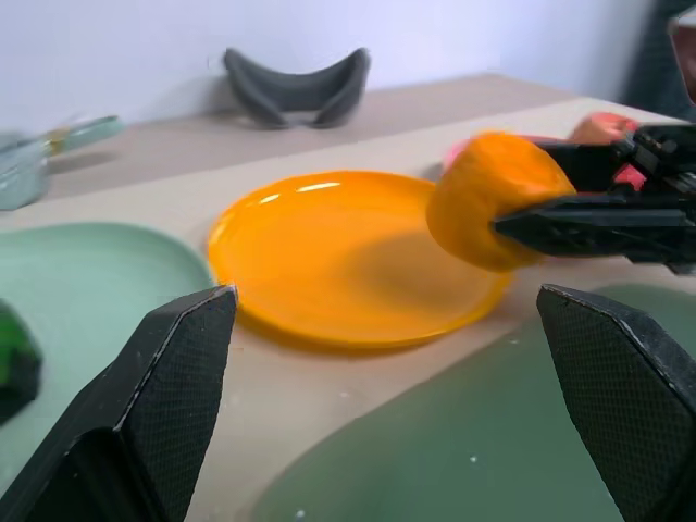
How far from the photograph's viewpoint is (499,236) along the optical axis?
0.21 m

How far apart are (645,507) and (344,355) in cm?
16.6

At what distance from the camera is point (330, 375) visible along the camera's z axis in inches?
8.34

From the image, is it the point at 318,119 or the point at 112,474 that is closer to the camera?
the point at 112,474

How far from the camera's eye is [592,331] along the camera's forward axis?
79 mm

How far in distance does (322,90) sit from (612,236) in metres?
0.46

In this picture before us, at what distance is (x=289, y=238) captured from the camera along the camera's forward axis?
12.03 inches

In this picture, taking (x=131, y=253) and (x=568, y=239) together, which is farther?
(x=131, y=253)

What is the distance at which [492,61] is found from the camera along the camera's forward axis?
0.78m

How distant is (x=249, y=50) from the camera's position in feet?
1.79

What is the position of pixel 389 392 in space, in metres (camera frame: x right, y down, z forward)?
(0.020, 0.062, 0.204)

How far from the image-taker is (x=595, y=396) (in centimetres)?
7.8

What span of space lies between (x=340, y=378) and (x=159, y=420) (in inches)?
5.99

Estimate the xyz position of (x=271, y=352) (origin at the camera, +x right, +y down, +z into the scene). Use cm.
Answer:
(-4.0, 4.7, 22.3)

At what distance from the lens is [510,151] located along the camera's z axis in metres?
0.21

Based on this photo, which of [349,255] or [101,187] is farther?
[101,187]

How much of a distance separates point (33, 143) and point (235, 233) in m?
0.25
